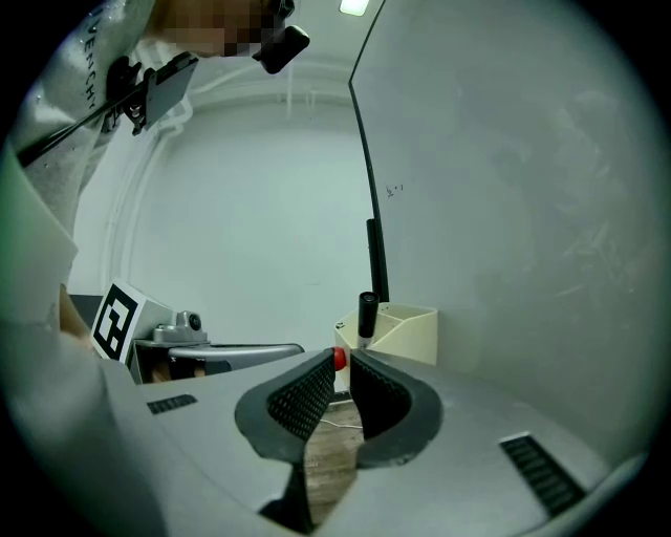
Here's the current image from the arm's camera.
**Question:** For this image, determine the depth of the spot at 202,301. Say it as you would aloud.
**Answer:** one thousand ninety-five millimetres

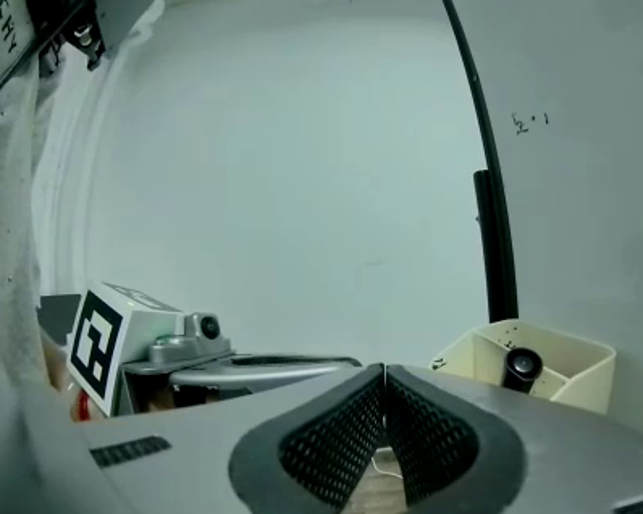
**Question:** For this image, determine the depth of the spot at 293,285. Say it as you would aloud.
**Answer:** one thousand three hundred thirteen millimetres

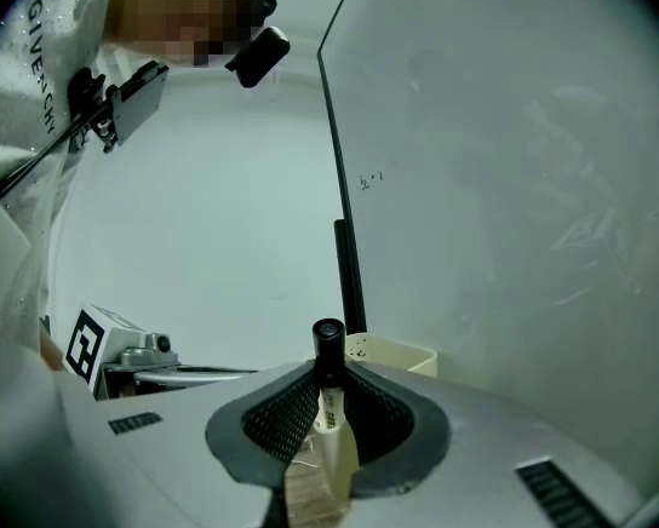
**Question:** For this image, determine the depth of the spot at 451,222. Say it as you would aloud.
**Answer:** one hundred twenty-three millimetres

